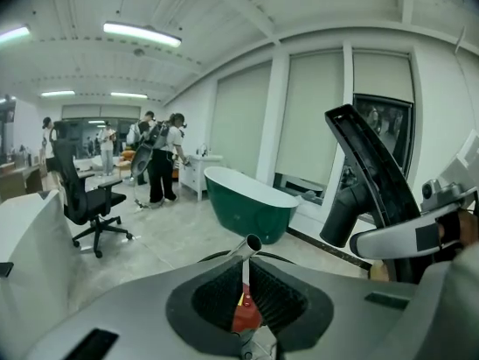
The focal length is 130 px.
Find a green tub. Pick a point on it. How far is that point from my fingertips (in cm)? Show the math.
Where the fingertips would meet: pixel (256, 252), depth: about 11.0 cm
Green tub: pixel (249, 201), depth: about 128.5 cm
Forward = object depth - fingertip depth = 128.5 - 11.0 = 117.5 cm
Right of the fingertips: about 1.5 cm
Down from the fingertips: about 5.0 cm
Total distance = sqrt(forward^2 + right^2 + down^2) = sqrt(117.5^2 + 1.5^2 + 5.0^2) = 117.6 cm
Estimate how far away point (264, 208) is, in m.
1.254
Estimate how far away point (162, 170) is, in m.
1.893
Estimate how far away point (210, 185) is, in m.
1.515
